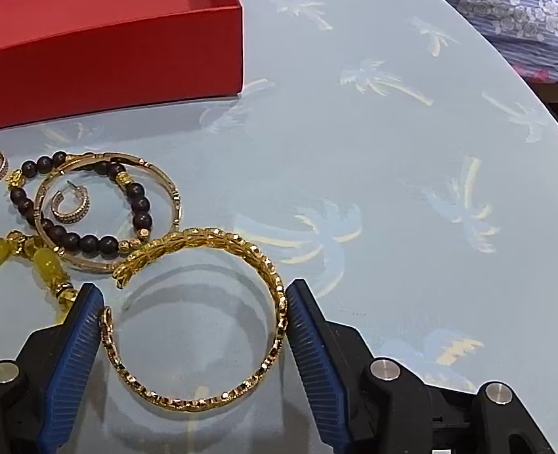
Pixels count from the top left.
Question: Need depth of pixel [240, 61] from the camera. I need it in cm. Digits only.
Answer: 18.5

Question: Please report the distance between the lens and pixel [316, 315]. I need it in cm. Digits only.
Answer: 10.3

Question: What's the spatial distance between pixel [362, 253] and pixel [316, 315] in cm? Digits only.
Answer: 5.9

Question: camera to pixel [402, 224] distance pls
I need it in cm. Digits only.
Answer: 16.5

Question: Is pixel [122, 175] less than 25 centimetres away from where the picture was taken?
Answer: yes

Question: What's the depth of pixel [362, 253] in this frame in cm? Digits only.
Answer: 15.6

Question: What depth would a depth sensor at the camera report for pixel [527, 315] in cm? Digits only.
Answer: 14.5

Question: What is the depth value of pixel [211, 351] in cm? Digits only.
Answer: 13.1

